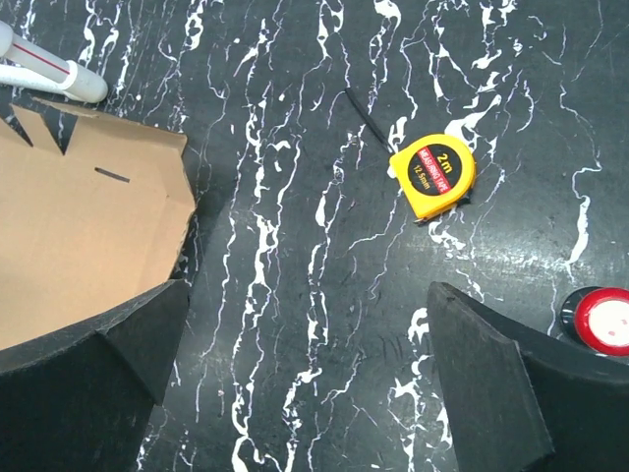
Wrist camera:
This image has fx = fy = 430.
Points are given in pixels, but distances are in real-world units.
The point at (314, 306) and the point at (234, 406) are 119mm apart.
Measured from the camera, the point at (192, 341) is 412mm away.
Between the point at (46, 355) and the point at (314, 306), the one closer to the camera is the point at (46, 355).
